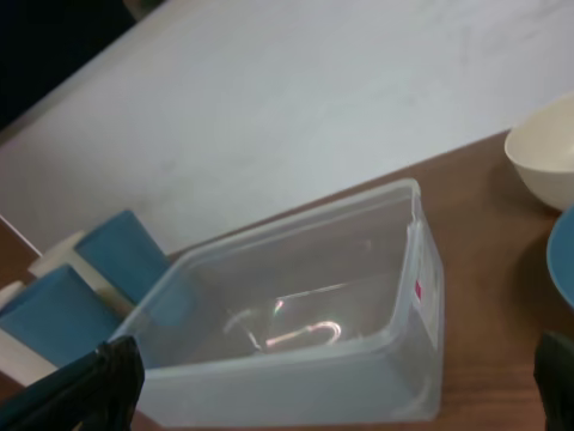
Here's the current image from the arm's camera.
**gripper pushed 7.5 inches where it points... still short of the unreadable small red sticker @ (417, 289)? Reply YES or NO.**
NO

**How far should I advance the hand so its fingertips are level with the container @ (307, 374) (inches)? Use a full sentence.**
Measured along the approach axis, the fingertips are short of the container @ (307, 374) by 4.3 inches.

**Before grasping the unreadable small red sticker @ (417, 289), does the gripper need to go left? Reply YES or NO.**
NO

